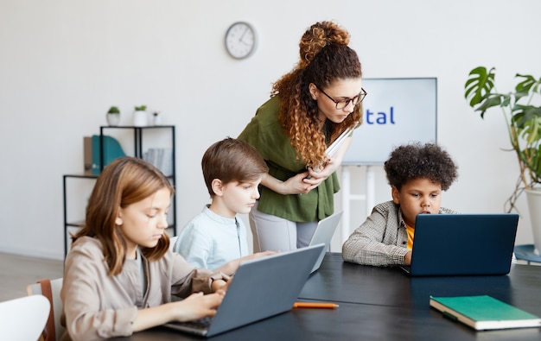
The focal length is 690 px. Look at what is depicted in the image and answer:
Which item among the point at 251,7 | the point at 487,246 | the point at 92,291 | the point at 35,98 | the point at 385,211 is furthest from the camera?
the point at 35,98

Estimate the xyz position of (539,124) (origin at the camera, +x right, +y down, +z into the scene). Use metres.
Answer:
(1.42, -0.24, 3.64)

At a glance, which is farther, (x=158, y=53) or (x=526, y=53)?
(x=158, y=53)

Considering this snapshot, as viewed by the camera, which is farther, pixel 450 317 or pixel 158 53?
pixel 158 53

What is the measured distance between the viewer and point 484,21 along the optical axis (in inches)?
163

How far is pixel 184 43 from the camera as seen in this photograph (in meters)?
5.00

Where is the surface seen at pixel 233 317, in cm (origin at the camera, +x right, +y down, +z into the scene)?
(-8, 31, 148)

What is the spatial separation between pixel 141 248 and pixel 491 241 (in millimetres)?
1031

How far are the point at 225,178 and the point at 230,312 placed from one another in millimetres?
792

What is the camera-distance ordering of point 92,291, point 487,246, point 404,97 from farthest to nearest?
point 404,97, point 487,246, point 92,291

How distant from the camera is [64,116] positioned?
18.4ft

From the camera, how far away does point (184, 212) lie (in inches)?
203

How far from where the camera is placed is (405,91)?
4.01 metres

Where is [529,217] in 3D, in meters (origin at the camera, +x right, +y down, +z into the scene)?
(1.54, 0.28, 4.12)

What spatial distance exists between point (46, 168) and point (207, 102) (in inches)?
66.2

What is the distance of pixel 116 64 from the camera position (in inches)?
209

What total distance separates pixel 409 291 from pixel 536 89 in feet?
7.41

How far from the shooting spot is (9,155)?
19.5 feet

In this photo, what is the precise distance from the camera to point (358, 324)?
1.56 metres

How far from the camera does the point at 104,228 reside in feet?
5.25

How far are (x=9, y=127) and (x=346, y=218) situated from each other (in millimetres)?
3232

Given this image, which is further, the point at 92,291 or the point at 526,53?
the point at 526,53

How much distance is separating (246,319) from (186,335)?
141 mm
